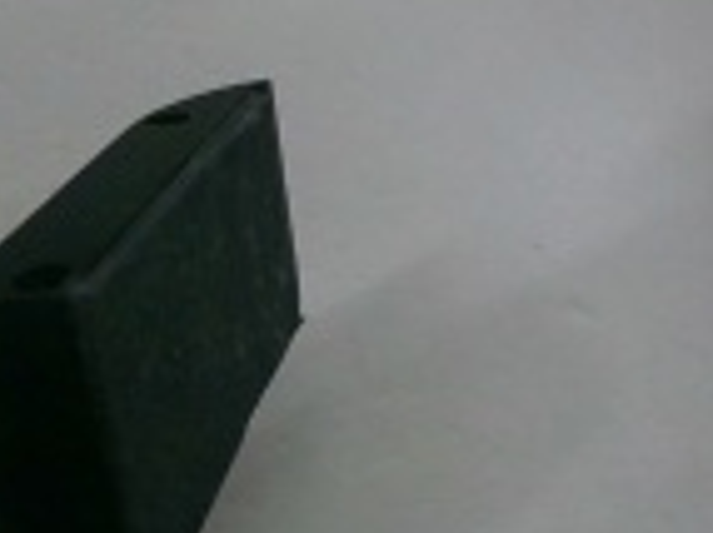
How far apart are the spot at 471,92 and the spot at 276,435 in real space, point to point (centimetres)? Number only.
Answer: 5.3
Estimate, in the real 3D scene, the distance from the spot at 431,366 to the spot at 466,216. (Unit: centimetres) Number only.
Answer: 2.1
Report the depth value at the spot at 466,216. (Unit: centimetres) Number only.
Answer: 13.7
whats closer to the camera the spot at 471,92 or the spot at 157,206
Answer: spot at 157,206
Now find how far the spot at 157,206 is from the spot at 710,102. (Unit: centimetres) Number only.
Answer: 9.6
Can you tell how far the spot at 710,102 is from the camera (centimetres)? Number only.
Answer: 15.0
